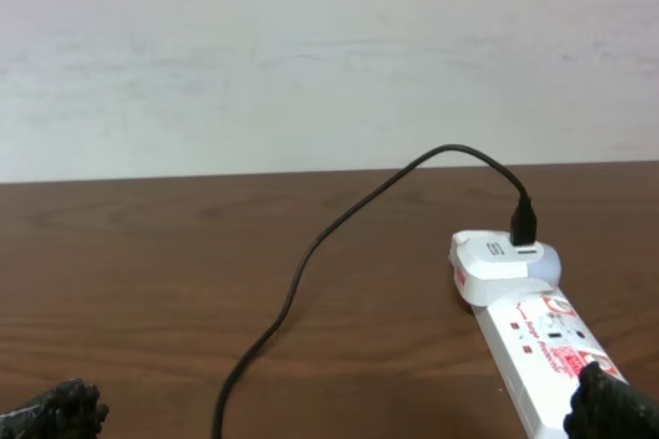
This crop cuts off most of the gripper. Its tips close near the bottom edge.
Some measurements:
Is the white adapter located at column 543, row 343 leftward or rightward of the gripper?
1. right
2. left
1.
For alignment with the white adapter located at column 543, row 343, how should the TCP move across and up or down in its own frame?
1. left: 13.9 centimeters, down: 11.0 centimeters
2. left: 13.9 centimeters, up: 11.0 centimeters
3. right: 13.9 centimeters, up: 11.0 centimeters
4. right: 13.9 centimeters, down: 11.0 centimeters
4.
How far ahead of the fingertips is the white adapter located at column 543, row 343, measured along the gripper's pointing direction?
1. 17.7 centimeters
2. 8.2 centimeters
1.
